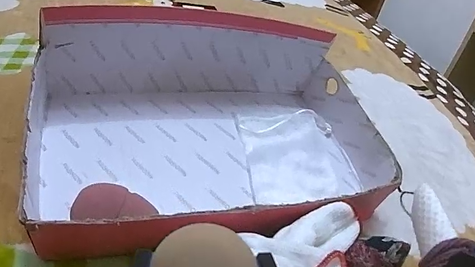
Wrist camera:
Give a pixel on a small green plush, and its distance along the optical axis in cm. Not found
